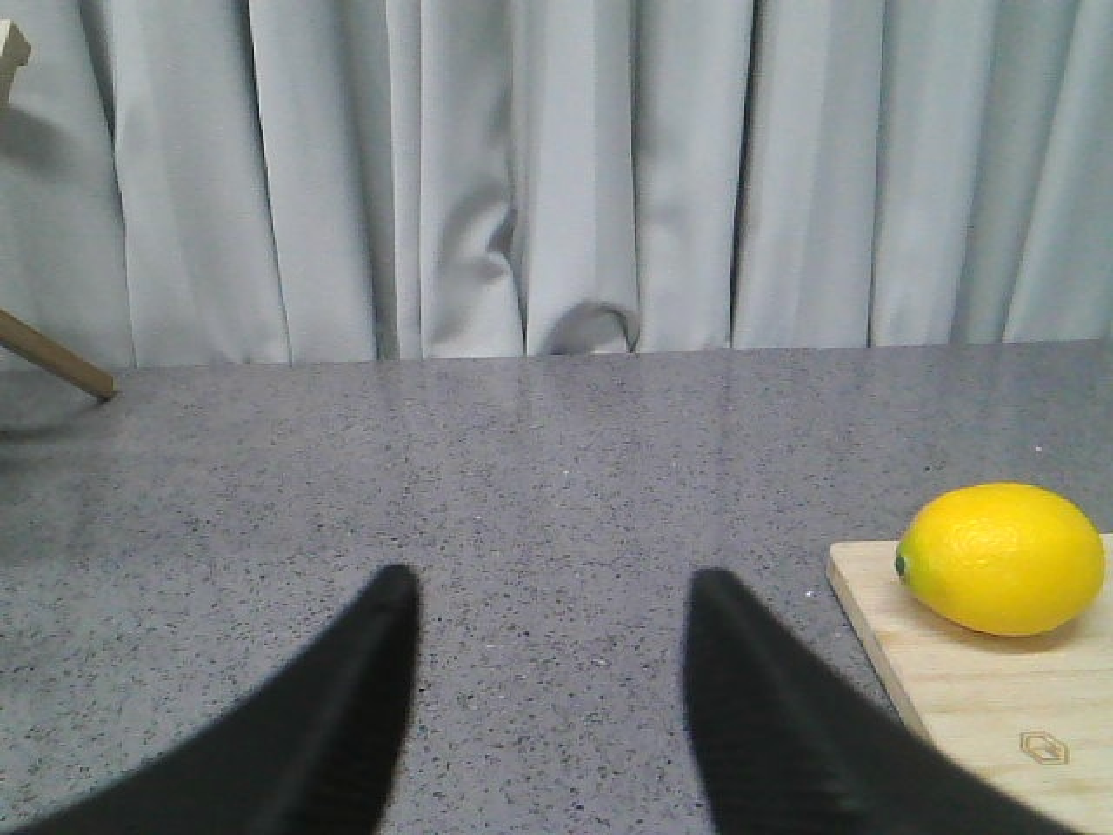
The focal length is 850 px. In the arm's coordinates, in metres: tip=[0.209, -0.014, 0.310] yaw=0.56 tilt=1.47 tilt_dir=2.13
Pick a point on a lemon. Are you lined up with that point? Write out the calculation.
Lemon: at (1007, 557)
Going straight down, the gripper lands: below the picture
Offset right in the picture ≈ 0.194 m
Offset up in the picture ≈ 0.200 m
Picture right, in the arm's axes = (cos(yaw), sin(yaw)) = (cos(0.56), sin(0.56)) = (0.847, 0.531)
Picture up, in the arm's axes = (-sin(yaw), cos(yaw)) = (-0.531, 0.847)
Move = offset right × picture right + offset up × picture up = 0.194 × (0.847, 0.531) + 0.200 × (-0.531, 0.847) = (0.058, 0.272) m
Goal = tip + move = (0.209, -0.014) + (0.058, 0.272) = (0.267, 0.258) m
Length of the move = √(0.058² + 0.272²) = 0.278 m
Lined up (within 0.02 m)? 0.278 ≥ 0.02, so no
